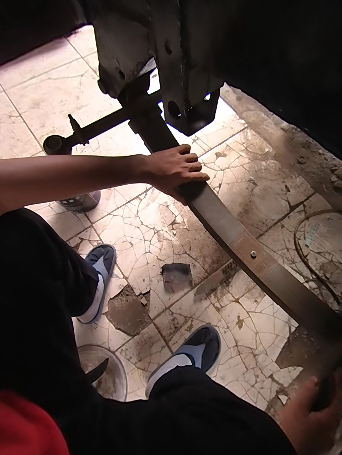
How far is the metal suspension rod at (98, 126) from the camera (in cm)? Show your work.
Edges: (48, 155), (160, 90)
Physical size ~ 24.3 cm
Size in the image = sqrt((160 - 48)**2 + (155 - 90)**2) = 129 px
Focal length ~ 190 px
Depth = focal length * physical size / size in the image = 190 * 24.3 / 129 = 35.8 cm
